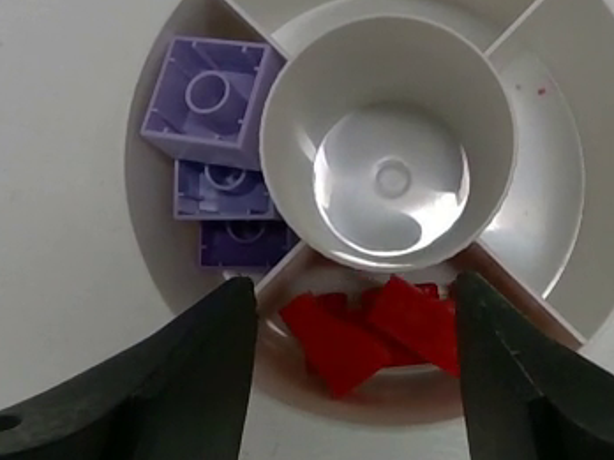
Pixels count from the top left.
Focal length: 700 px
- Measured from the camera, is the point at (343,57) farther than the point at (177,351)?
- yep
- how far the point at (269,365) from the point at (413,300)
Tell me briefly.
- Roughly 4.7 cm in a straight line.
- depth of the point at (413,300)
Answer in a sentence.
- It's about 20.8 cm away.
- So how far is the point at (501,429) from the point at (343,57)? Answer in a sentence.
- That's roughly 11.7 cm.
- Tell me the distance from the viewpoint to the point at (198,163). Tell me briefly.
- 21.7 cm from the camera.
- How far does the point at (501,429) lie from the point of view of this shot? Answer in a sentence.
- Its depth is about 9.0 cm.
